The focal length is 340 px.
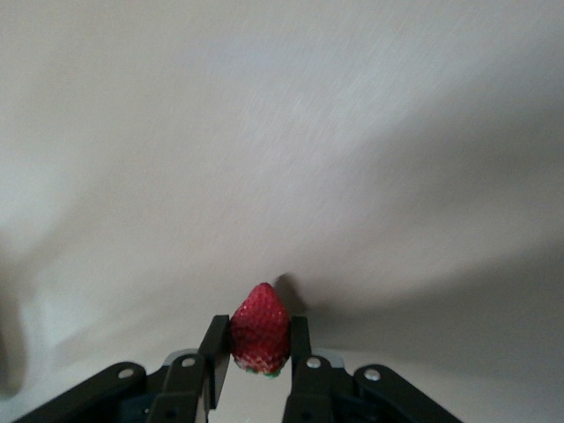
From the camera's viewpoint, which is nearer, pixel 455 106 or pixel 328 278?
pixel 455 106

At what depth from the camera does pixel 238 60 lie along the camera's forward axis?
145 millimetres

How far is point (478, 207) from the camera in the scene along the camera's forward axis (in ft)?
0.399

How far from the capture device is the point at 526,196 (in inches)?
4.53

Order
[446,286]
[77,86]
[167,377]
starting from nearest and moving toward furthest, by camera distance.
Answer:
1. [167,377]
2. [446,286]
3. [77,86]

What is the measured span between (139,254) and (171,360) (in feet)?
0.296

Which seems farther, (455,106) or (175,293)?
(175,293)

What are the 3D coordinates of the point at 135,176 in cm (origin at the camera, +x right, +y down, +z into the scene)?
(-8.1, -2.0, 18.5)

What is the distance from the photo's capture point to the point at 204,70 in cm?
15.2

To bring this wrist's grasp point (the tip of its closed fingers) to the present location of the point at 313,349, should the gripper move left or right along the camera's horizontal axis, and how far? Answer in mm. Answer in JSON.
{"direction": "right", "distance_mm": 25}

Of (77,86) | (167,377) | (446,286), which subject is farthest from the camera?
(77,86)

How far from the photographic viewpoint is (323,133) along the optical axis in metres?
0.138

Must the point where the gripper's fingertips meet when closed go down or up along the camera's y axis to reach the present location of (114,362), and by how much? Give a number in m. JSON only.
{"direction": "down", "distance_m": 0.045}

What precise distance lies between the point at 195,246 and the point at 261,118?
76 mm

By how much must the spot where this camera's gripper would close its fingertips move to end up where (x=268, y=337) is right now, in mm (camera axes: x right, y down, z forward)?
(4, -7, -21)

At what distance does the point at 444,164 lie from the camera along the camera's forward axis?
12.3cm

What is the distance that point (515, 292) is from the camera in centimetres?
12.3

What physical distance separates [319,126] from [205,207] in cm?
7.0

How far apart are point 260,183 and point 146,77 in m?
0.079

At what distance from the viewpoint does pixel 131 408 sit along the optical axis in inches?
4.06

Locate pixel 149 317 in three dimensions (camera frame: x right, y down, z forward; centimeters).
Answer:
(-8.3, 6.4, 20.8)

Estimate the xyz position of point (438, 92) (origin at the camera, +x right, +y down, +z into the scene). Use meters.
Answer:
(0.054, -0.042, 0.118)

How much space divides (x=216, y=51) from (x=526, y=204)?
0.135m

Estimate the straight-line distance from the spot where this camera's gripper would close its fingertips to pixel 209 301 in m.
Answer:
0.038

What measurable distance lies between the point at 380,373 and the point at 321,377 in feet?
0.062

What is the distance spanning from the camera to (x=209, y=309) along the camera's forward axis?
0.186 metres

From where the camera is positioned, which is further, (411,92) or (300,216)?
(300,216)
